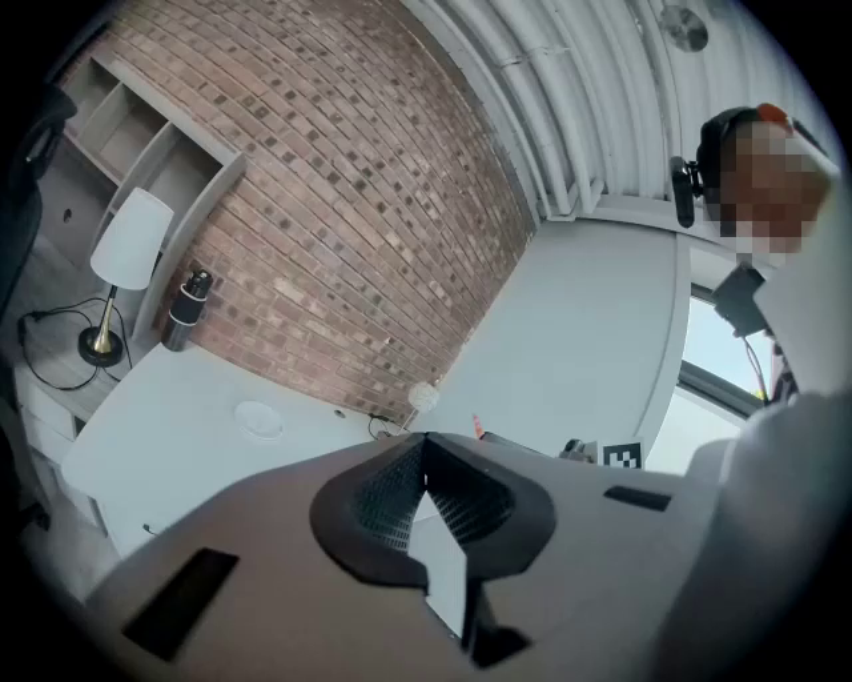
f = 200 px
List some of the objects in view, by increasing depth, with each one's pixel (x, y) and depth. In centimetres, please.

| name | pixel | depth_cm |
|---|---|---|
| white round plate | [257, 420] | 45.9 |
| white ball | [424, 397] | 78.8 |

